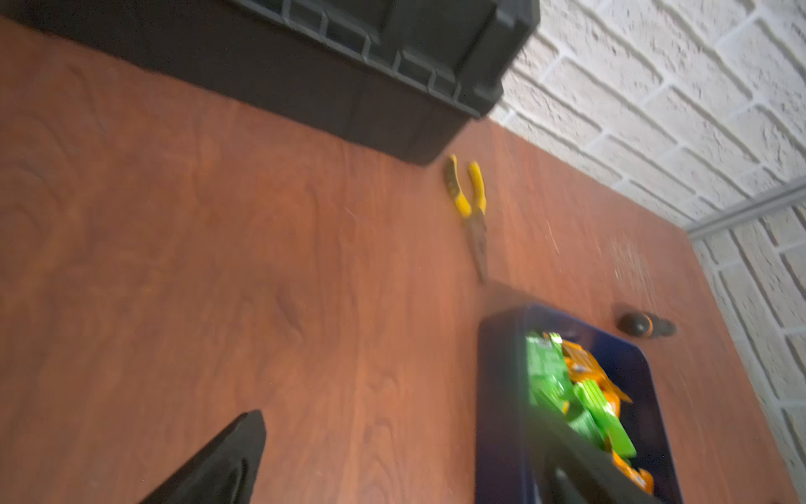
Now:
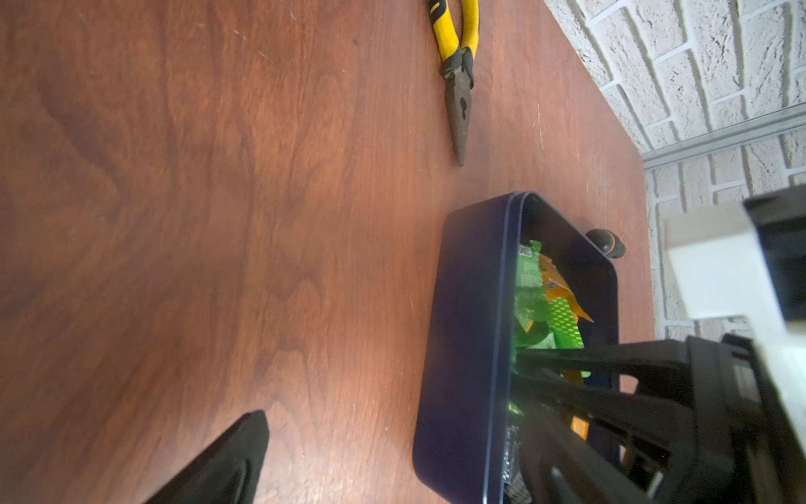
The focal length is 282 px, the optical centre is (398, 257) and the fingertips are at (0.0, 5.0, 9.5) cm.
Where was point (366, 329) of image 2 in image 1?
[429, 411]
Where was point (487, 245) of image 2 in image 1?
[507, 343]
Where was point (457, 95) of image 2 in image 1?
[475, 240]
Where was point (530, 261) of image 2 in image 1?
[552, 351]
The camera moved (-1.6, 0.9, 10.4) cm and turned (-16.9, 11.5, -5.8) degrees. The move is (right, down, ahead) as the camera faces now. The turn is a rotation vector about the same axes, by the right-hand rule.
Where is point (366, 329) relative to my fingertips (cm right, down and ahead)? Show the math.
In image 1: (429, 411)
Lens distortion: small, but non-square pixels can throw off triangulation
Depth ≈ 16.5 cm
Right of the camera ≈ -1.8 cm
Down from the camera ≈ 4.0 cm
From the fingertips = (right, down, depth) − fingertips = (-1.8, 4.0, 16.5) − (0.0, 5.0, 9.5) = (-1.8, -1.0, 7.0) cm
If I closed now, would that point be between the fingertips? no
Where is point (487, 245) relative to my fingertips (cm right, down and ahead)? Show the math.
In image 1: (507, 343)
Lens distortion: small
Without the rotation = (507, 343) rotated by (16.9, -11.5, 5.8) degrees = (438, 262)
Parallax in x = 438 − 487 = -49 px
Pixels from centre = 438 − 398 = 40 px
Depth = (focal length × move right − pixels from centre × move ahead) / parallax = (282 × (-1.6) − 40 × 10.4) / (-49) = (-451.2 − 416) / (-49) = -867.2 / (-49) = 17.7 cm
Right of the camera = (x − centre x) × depth / focal length = (487 − 398) × 17.7 / 282 = 5.6 cm
Down from the camera = (y − centre y) × depth / focal length = (245 − 257) × 17.7 / 282 = -0.8 cm
From the fingertips = (right, down, depth) − fingertips = (5.6, -0.8, 17.7) − (0.0, 5.0, 9.5) = (5.6, -5.8, 8.2) cm
If I closed now, would that point be between the fingertips? no
